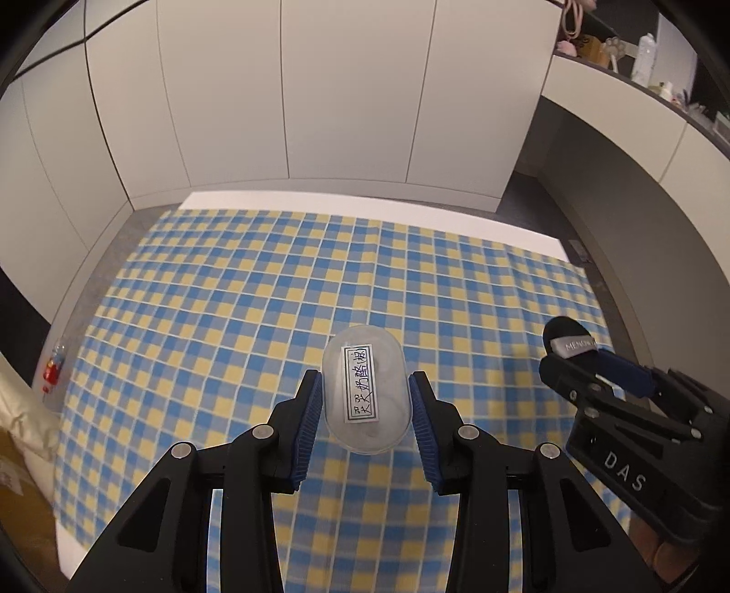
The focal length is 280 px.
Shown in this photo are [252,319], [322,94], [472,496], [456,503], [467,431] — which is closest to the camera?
[472,496]

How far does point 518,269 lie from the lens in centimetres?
27.9

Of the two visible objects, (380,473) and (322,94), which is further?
(322,94)

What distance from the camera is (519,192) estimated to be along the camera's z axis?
1.29 metres

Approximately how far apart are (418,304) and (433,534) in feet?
0.61

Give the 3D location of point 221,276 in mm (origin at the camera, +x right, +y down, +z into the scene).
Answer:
(-137, -31, 246)

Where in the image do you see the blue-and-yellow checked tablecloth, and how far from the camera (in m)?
(227, 297), 0.233 m

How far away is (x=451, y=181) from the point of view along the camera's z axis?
1016mm

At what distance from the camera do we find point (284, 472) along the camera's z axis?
64 mm

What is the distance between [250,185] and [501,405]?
117.2cm

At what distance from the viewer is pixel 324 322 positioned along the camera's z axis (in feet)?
0.74

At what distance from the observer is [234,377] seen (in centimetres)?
19.3

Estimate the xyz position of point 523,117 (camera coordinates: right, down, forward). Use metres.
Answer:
(0.593, -0.707, 0.728)

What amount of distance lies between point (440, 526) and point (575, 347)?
0.14 m

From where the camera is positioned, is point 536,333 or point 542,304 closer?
point 536,333

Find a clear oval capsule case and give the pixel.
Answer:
[363,393]

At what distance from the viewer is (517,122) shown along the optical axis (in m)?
0.75

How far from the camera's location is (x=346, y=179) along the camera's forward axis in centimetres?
102.4

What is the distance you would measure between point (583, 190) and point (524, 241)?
1.36 m
